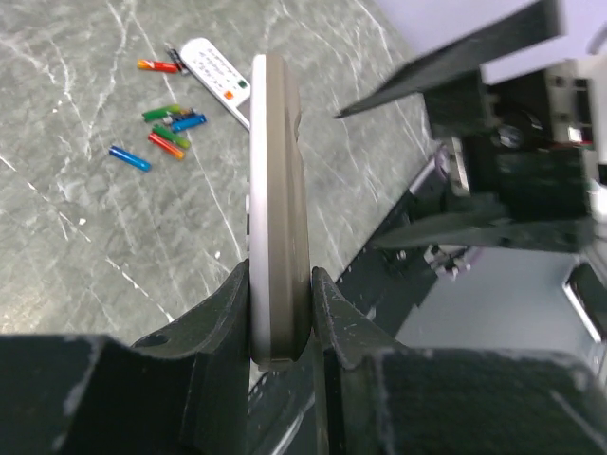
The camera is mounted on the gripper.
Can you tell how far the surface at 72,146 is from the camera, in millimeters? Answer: 386 mm
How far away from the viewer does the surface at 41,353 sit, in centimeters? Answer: 3.4 cm
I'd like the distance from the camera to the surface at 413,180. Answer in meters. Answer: 0.596 m
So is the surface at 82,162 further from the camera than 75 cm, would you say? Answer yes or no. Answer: no
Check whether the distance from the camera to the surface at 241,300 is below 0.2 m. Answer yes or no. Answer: yes
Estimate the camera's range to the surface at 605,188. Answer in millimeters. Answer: 207 mm
